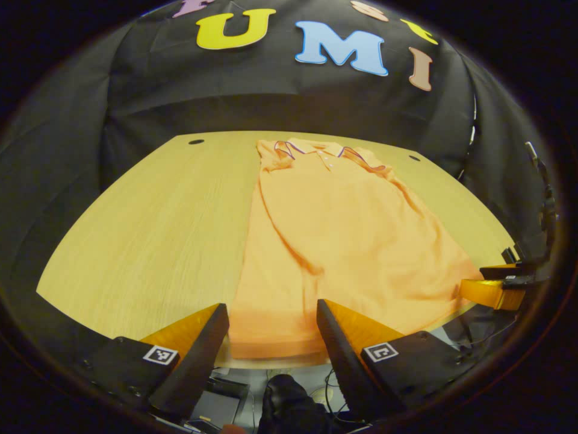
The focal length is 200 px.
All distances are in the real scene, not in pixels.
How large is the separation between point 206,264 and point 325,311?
0.141 metres

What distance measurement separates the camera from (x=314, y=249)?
226mm

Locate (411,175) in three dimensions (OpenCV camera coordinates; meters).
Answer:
(0.378, -0.145, 0.492)

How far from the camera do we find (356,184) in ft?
1.247

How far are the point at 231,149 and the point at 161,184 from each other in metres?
0.256

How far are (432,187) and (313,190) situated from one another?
1.314ft

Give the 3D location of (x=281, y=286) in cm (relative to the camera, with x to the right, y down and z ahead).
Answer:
(-0.7, 8.0, 18.5)

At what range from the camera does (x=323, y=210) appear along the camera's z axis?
11.71 inches

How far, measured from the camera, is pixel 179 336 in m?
0.078

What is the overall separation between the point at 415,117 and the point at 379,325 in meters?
0.931

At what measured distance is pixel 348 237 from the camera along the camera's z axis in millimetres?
252

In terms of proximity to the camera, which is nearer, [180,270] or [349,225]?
[180,270]

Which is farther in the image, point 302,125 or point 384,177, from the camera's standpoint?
point 302,125

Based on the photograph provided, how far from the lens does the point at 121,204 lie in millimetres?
266

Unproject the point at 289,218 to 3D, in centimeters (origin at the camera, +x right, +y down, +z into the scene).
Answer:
(0.1, 0.2, 27.0)

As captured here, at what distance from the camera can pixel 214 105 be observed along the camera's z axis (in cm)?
61.7

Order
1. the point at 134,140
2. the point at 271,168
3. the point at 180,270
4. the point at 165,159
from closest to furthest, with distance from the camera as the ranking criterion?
the point at 180,270 → the point at 271,168 → the point at 165,159 → the point at 134,140

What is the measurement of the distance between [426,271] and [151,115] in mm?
1078

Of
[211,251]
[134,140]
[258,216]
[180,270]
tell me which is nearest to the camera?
[180,270]

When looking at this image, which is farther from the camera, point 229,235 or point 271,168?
point 271,168

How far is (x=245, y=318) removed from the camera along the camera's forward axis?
15.1 cm

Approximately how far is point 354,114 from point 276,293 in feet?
2.691

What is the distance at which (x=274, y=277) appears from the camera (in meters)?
0.192
